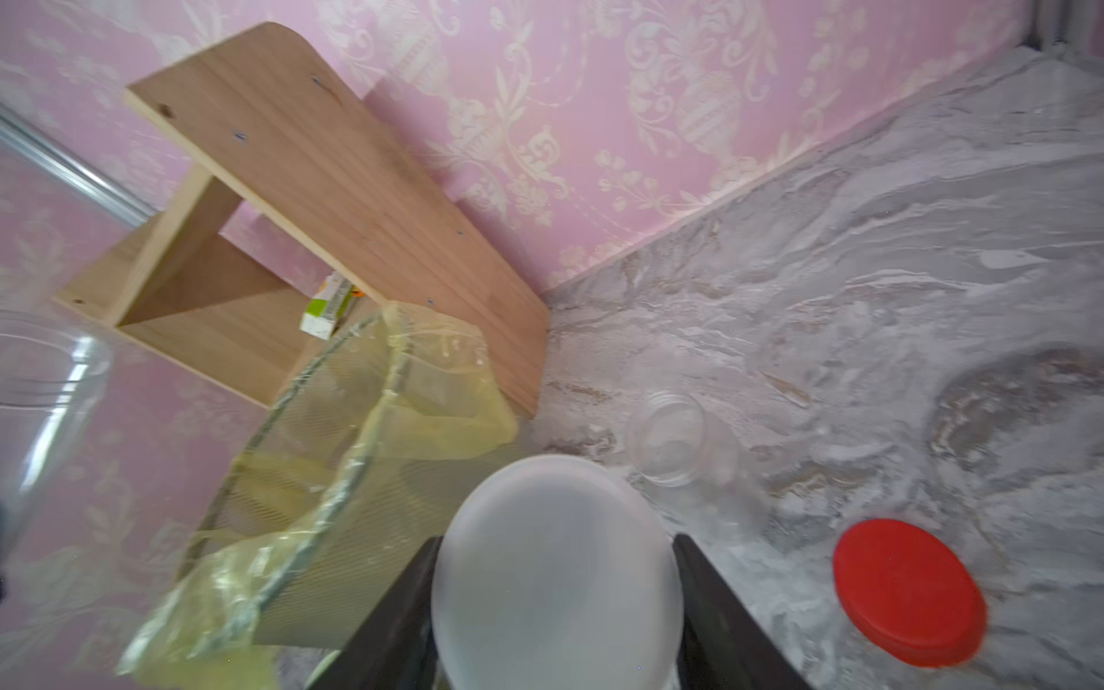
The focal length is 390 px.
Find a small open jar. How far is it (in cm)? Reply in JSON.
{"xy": [674, 439], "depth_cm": 27.0}
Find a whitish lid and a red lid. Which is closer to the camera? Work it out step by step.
Whitish lid: pixel (555, 597), depth ≈ 8.9 cm
Red lid: pixel (907, 592), depth ≈ 22.7 cm
Comparison: 8.9 < 22.7
Answer: whitish lid
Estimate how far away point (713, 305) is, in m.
0.47
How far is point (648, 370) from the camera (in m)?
0.48
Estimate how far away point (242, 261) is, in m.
0.66
